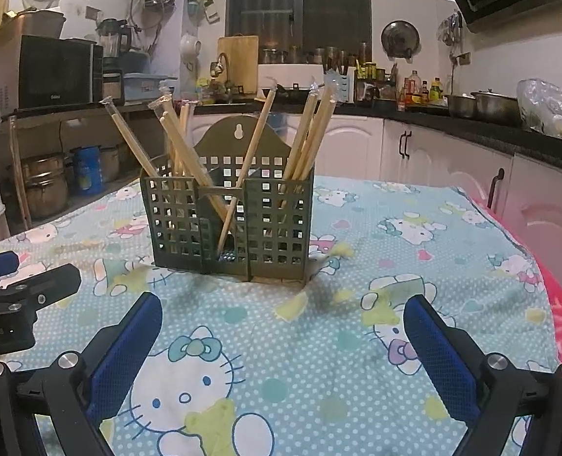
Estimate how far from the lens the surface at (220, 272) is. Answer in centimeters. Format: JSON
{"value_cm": 31.4}
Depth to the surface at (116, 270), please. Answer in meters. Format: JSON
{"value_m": 0.303}
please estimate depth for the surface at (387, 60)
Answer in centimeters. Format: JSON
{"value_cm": 188.8}
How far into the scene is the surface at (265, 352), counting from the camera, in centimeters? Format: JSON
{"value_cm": 21.3}
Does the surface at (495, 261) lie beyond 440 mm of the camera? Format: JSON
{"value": false}
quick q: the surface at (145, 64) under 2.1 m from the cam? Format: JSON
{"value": true}
